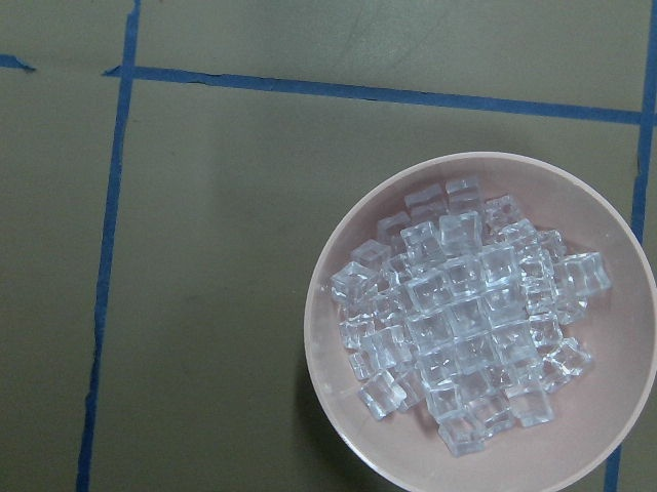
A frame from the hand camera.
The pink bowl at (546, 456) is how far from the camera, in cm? 29 cm.
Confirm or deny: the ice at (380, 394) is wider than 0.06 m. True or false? False.
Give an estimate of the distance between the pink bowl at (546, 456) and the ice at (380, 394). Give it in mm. 108 mm.
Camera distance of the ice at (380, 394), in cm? 32 cm.
